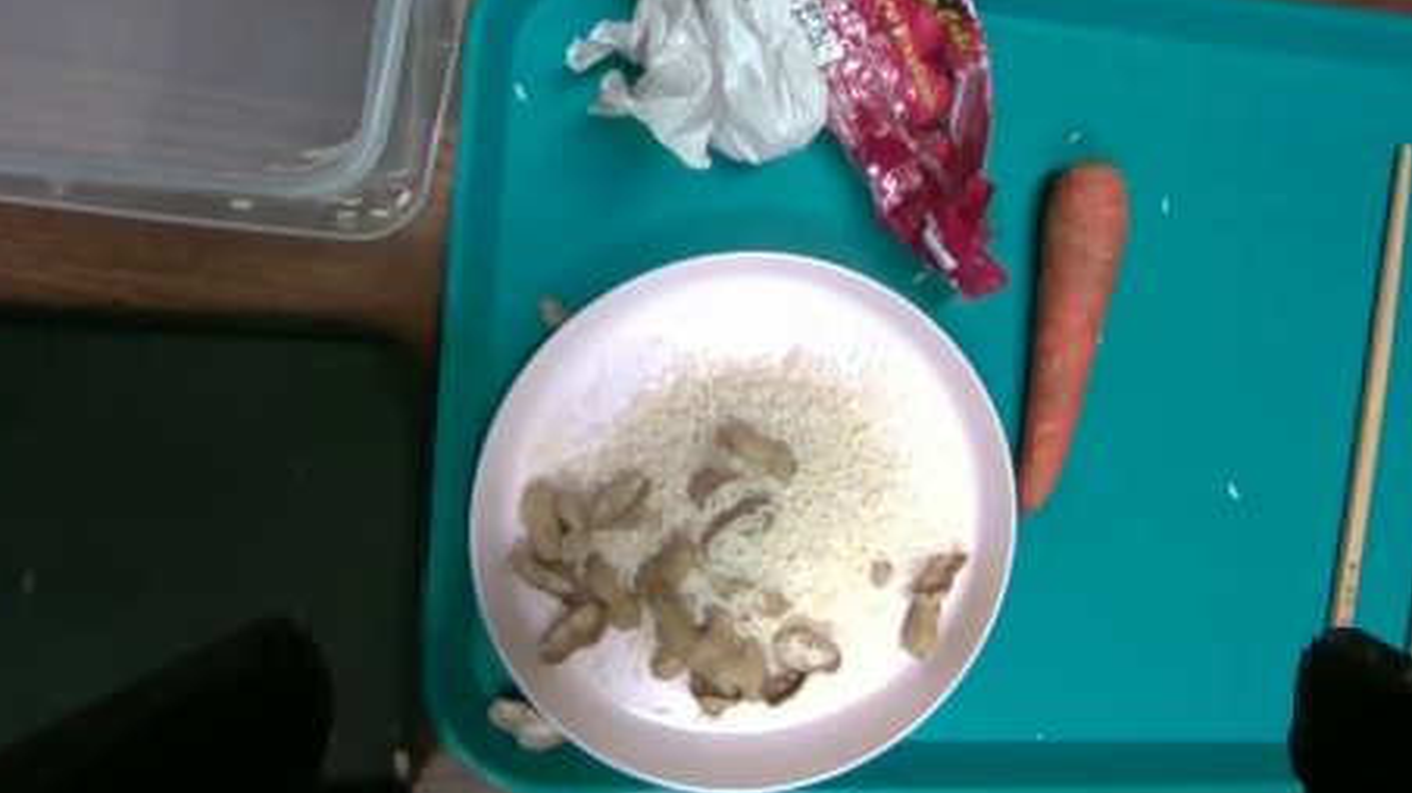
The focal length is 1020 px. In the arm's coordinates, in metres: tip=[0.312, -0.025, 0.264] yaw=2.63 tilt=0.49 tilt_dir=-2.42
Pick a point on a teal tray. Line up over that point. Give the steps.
Teal tray: at (1254, 98)
Spot straight below the gripper: (681, 407)
Gap right in the picture ≈ 0.222 m
Gap up in the picture ≈ 0.120 m
Picture right, in the arm's axes = (cos(yaw), sin(yaw)) = (cos(2.63), sin(2.63)) = (-0.872, 0.490)
Picture up, in the arm's axes = (-sin(yaw), cos(yaw)) = (-0.490, -0.872)
Move = gap right × picture right + gap up × picture up = 0.222 × (-0.872, 0.490) + 0.120 × (-0.490, -0.872) = (-0.252, 0.004) m
New position = tip + move = (0.312, -0.025) + (-0.252, 0.004) = (0.060, -0.021) m
Distance to move = √((-0.252)² + 0.004²) = 0.252 m
Lined up before moving (within 0.02 m)? 0.252 ≥ 0.02, so no
